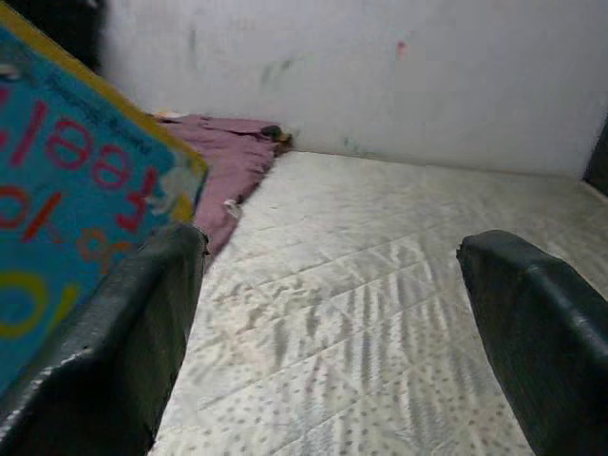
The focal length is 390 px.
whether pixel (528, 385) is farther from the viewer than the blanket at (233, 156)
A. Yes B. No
B
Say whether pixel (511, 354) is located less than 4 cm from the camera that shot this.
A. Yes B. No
B
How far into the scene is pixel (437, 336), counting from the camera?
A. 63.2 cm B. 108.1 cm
A
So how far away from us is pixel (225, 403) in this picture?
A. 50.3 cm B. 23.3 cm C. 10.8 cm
A
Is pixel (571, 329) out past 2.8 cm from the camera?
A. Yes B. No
A
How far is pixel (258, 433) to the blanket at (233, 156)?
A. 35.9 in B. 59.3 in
A
